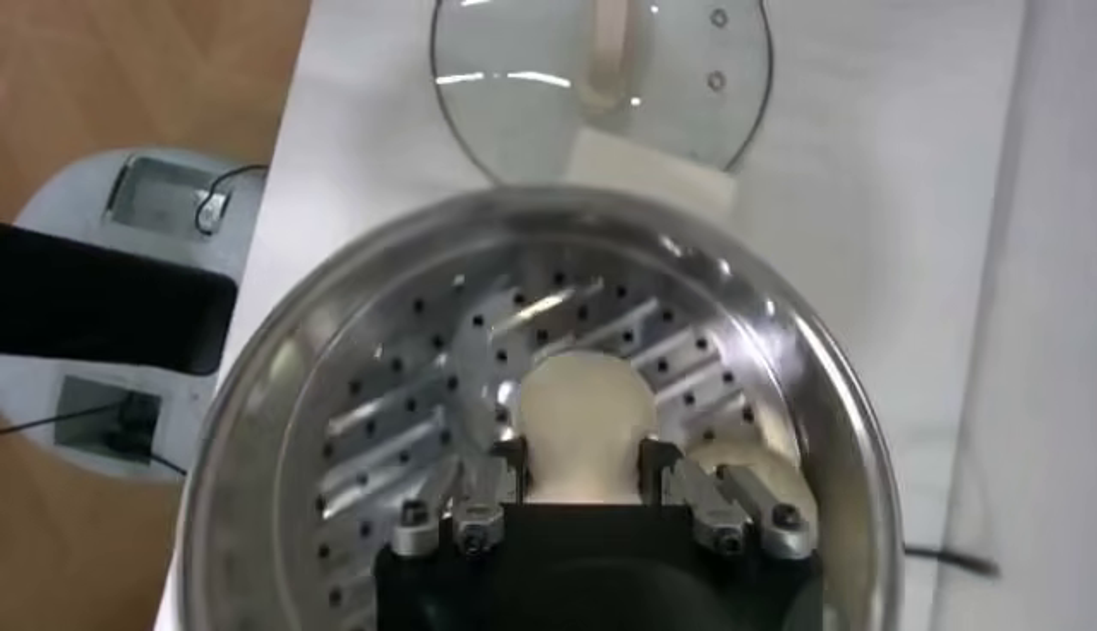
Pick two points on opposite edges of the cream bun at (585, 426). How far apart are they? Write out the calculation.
Actual size ~ 5.5 cm
Edges: (518, 426), (653, 426)
Apparent size = 653 - 518 = 135 px
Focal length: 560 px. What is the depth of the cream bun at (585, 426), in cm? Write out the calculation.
Depth = focal length * actual size / apparent size = 560 * 5.5 / 135 = 22.8 cm
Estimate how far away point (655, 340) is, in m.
0.304
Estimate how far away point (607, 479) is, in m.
0.221
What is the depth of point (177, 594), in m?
0.224
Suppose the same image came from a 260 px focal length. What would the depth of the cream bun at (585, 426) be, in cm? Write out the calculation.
Depth = focal length * actual size / apparent size = 260 * 5.5 / 135 = 10.6 cm
